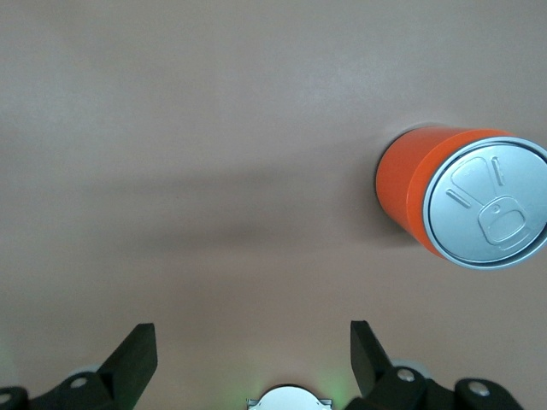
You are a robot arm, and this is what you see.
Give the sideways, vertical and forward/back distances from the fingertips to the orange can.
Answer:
0.237 m to the right, 0.054 m up, 0.232 m forward
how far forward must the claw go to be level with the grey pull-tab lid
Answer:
about 0.231 m
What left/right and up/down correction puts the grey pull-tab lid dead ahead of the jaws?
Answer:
0.263 m to the right, 0.039 m up
